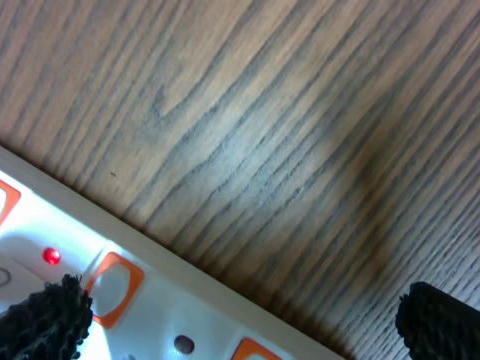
the red light at (50, 254) L/R = left
the red light at (50, 254) z-depth = 4 inches
